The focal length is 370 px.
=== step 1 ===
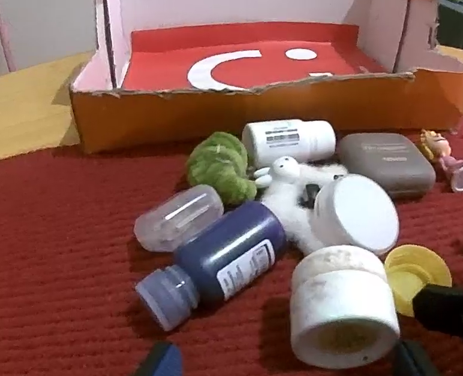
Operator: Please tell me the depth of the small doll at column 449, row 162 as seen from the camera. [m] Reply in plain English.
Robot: The small doll at column 449, row 162 has a depth from the camera of 0.194 meters.
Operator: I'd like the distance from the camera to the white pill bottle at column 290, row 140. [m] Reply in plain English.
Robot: From where the picture was taken, the white pill bottle at column 290, row 140 is about 0.198 meters away.
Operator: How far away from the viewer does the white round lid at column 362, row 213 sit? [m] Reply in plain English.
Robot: The distance from the camera to the white round lid at column 362, row 213 comes out to 0.155 meters.
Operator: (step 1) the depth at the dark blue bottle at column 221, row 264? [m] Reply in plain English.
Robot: Measured from the camera, the dark blue bottle at column 221, row 264 is 0.135 meters away.
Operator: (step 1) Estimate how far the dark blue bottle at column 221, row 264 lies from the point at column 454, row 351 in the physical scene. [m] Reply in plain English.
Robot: Taking depth into account, the point at column 454, row 351 and the dark blue bottle at column 221, row 264 are 0.104 meters apart.
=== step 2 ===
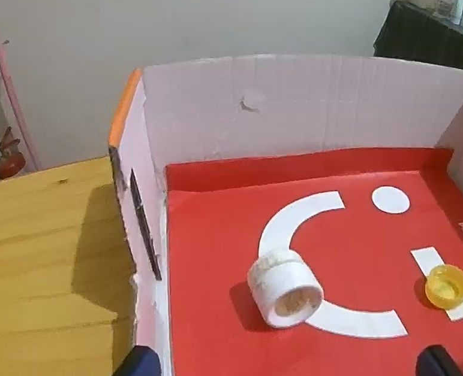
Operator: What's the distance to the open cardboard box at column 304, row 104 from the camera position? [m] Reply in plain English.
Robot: The camera is separated from the open cardboard box at column 304, row 104 by 0.281 meters.
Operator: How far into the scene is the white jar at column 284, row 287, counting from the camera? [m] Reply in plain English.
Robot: The z-distance from the camera to the white jar at column 284, row 287 is 0.188 meters.
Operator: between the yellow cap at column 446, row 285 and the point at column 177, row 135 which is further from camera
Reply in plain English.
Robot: In this photo, of the yellow cap at column 446, row 285 and the point at column 177, row 135, the more distant one is the point at column 177, row 135.
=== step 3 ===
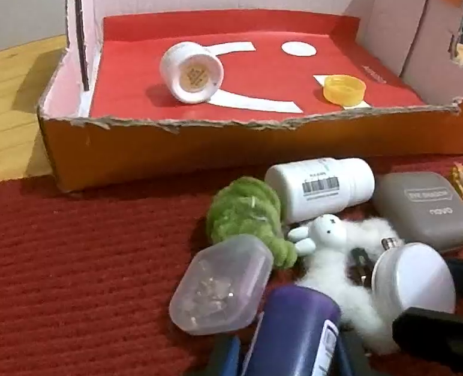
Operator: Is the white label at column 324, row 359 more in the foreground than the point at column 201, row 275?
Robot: Yes
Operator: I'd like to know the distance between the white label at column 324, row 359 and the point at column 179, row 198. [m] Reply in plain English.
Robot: The 3D distance between the white label at column 324, row 359 and the point at column 179, row 198 comes to 0.110 meters.
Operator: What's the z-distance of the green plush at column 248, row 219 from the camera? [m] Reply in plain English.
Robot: The green plush at column 248, row 219 has a depth from the camera of 0.140 meters.
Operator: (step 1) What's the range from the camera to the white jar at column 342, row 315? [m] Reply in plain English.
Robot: Looking through the camera, the white jar at column 342, row 315 is about 0.103 meters away.
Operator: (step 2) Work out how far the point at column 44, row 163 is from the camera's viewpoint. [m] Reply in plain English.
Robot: From where the picture was taken, the point at column 44, row 163 is about 1.366 meters away.
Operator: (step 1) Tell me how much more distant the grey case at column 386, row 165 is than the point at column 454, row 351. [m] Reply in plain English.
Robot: Compared with the point at column 454, row 351, the grey case at column 386, row 165 is farther from the lens by 0.068 meters.
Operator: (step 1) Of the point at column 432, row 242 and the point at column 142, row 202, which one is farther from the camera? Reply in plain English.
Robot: Checking the point at column 142, row 202 against the point at column 432, row 242, the farther from the camera turns out to be the point at column 142, row 202.
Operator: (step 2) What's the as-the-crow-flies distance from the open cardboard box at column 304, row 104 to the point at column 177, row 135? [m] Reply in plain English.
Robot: Measured point to point, the open cardboard box at column 304, row 104 and the point at column 177, row 135 are 0.101 meters apart.
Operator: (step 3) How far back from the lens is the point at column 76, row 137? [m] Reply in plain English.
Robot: The depth at the point at column 76, row 137 is 0.157 meters.
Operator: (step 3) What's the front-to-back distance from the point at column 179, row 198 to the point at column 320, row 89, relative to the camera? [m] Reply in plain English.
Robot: From the viewpoint, the point at column 320, row 89 is farther than the point at column 179, row 198 by approximately 0.096 meters.
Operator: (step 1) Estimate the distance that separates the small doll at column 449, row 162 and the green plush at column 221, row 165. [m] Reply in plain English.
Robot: Straight-line distance, the small doll at column 449, row 162 to the green plush at column 221, row 165: 0.135 meters.
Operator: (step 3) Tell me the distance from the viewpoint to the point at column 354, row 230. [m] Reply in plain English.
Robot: The depth of the point at column 354, row 230 is 0.155 meters.
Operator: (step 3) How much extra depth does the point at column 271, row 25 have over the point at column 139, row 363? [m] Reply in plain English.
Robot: The front-to-back separation from the point at column 139, row 363 back to the point at column 271, row 25 is 0.235 meters.
